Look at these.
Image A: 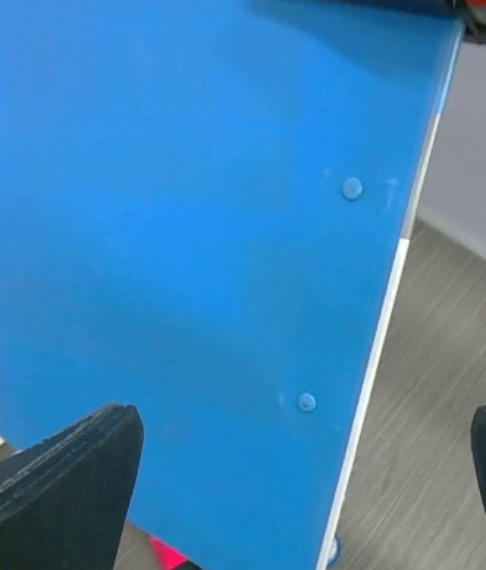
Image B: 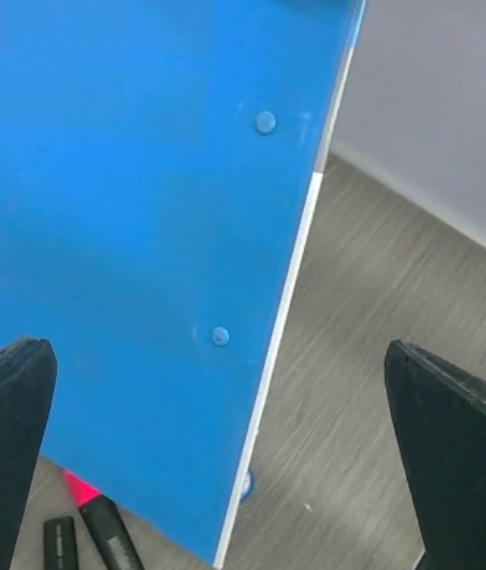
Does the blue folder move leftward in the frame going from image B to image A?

No.

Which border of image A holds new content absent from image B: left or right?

Left.

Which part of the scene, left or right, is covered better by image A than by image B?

Left.

